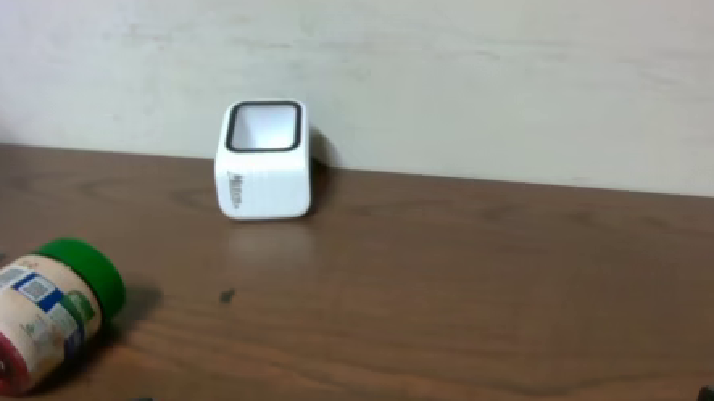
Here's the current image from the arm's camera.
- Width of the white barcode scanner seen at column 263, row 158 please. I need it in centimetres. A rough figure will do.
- 9 cm
